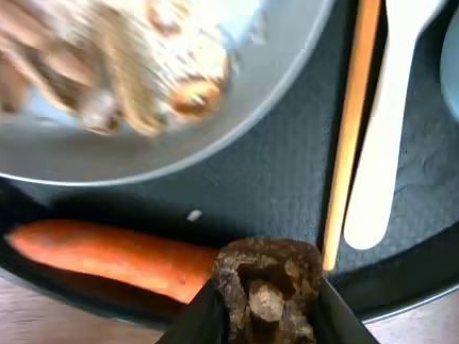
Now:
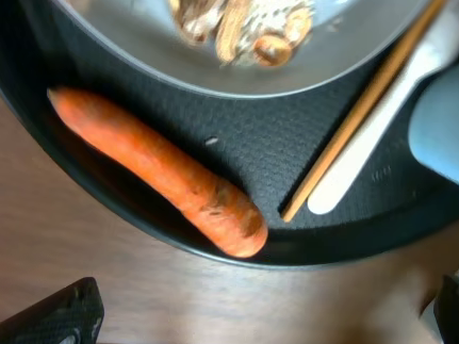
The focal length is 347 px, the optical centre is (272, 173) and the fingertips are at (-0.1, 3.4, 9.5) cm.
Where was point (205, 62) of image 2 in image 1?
[135, 144]
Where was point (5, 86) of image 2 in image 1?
out of view
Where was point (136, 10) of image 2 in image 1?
[48, 128]
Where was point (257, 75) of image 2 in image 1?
[199, 129]
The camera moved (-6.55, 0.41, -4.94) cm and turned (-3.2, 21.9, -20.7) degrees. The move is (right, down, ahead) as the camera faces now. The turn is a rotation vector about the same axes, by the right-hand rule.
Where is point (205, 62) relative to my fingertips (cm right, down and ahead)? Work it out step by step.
Same point in image 1: (135, 144)
Lens distortion: small
Corrected for the turn = (135, 144) rotated by (3.2, -21.9, 20.7) degrees = (-24, 26)
Disparity in x = -24 - 205 = -229 px
Pixels from centre = -24 - 272 = -296 px
Depth = (focal length · move right - pixels from centre · move ahead) / disparity = (347 · (-6.55) - (-296) · (-4.94)) / (-229) = (-2272.85 - 1462.24) / (-229) = -3735.09 / (-229) = 16.3 cm
Right of the camera = (x - centre x) · depth / focal length = (205 - 272) · 16.3 / 347 = -3.1 cm
Down from the camera = (y - centre y) · depth / focal length = (62 - 173) · 16.3 / 347 = -5.2 cm
Offset = (right, down, depth) - fingertips = (-3.1, -5.2, 16.3) - (-0.1, 3.4, 9.5) = (-3.0, -8.6, 6.8) cm
Is that point where the fingertips would close? no
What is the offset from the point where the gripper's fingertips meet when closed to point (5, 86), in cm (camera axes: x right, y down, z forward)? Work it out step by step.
Same point in image 1: out of view, so can't triangulate
Depth by eye ≈ 13.5 cm
Right of the camera = (x - centre x) · depth / focal length = (5 - 272) · 13.5 / 347 = -10.4 cm
Down from the camera = (y - centre y) · depth / focal length = (86 - 173) · 13.5 / 347 = -3.4 cm
Offset = (right, down, depth) - fingertips = (-10.4, -3.4, 13.5) - (-0.1, 3.4, 9.5) = (-10.3, -6.8, 4.0) cm
Is that point where the fingertips would close? no
